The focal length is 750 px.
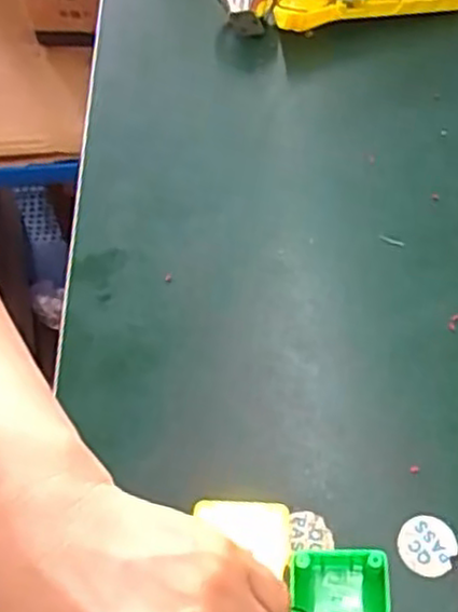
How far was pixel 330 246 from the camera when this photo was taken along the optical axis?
0.436 meters

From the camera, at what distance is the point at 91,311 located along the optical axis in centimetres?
42.0

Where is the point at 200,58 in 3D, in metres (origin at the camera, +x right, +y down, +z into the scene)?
(-0.018, -0.174, 0.537)

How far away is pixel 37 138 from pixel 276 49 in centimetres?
29.6

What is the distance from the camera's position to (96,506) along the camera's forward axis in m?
0.252

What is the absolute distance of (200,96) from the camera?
1.681ft

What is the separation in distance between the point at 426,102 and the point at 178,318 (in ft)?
0.766

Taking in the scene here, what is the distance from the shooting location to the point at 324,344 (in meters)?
0.400

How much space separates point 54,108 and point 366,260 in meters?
0.447

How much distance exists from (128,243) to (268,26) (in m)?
0.207

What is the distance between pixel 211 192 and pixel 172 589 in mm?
276

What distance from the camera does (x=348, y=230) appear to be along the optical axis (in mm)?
440

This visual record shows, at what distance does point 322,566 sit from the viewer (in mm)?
332

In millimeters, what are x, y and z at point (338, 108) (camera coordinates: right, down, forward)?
(76, -134, 507)

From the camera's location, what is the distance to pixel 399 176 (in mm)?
460

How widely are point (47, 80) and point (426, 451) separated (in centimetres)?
59.4

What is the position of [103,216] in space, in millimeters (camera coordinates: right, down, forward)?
(-71, -52, 451)

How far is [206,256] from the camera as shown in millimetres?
433
